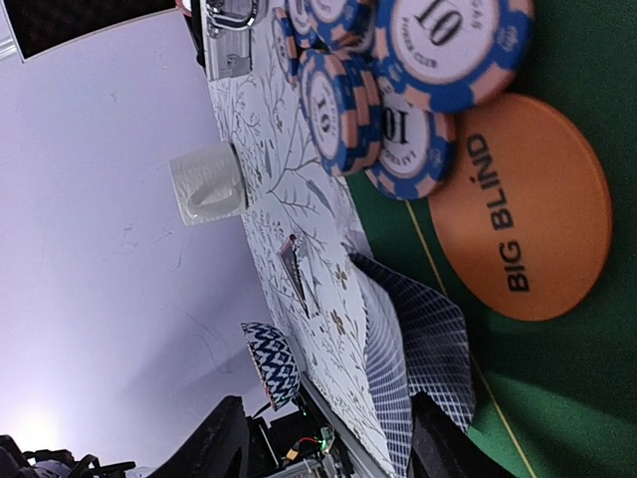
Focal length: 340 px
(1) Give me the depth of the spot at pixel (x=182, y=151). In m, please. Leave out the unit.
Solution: 0.560
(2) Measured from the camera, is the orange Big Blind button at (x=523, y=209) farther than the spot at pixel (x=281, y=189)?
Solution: Nope.
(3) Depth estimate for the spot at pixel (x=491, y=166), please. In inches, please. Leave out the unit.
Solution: 2.4
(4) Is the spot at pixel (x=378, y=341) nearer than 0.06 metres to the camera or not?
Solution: Nope.
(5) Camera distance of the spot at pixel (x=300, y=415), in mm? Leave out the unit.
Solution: 412
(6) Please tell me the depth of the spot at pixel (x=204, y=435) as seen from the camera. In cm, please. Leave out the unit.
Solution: 6.9
